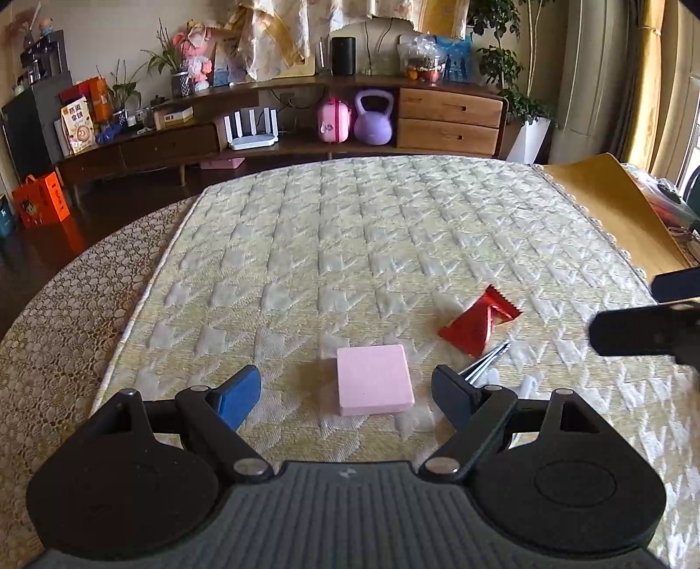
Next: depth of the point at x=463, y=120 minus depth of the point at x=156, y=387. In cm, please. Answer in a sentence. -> The front-to-back separation from the point at x=156, y=387 back to the point at x=463, y=120 is 111.9 cm.
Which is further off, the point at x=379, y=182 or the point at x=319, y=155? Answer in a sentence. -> Depth comparison of the point at x=379, y=182 and the point at x=319, y=155: the farther is the point at x=319, y=155.
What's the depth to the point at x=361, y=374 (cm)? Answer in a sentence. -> Measured from the camera, the point at x=361, y=374 is 18.8 cm away.
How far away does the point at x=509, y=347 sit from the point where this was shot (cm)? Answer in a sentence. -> The point at x=509, y=347 has a depth from the camera of 21.2 cm.
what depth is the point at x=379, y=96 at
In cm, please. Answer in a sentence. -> Relative to the camera, the point at x=379, y=96 sits at a depth of 130.8 cm.
